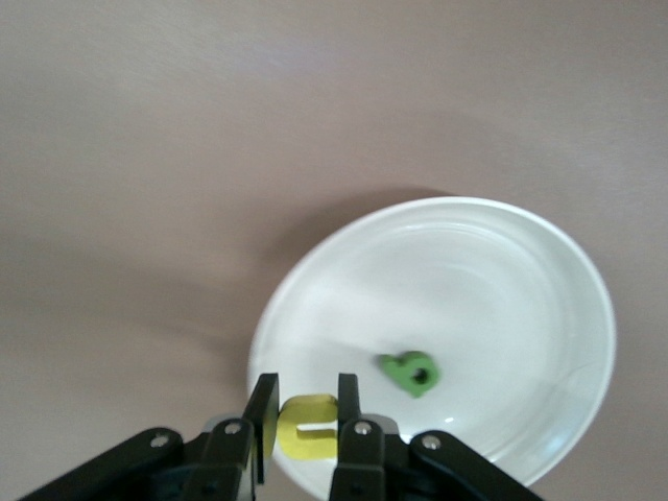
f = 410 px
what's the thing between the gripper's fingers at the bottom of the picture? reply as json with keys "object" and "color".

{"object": "small rounded piece with a slot in it", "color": "yellow"}

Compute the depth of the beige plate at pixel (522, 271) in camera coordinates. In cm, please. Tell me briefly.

Around 21.9 centimetres.

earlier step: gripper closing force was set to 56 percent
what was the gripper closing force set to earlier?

56 percent

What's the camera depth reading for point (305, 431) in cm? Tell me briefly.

It's 15.0 centimetres away.

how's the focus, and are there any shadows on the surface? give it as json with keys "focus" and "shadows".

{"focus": "a bit soft", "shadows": true}

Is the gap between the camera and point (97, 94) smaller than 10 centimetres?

No.

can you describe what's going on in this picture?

a black two-fingered gripper is holding a yellow piece with a slot in it at the edge of a round white plate. a small green piece with a hole in it sits on the plate. everything is over a plain beige-brown surface.

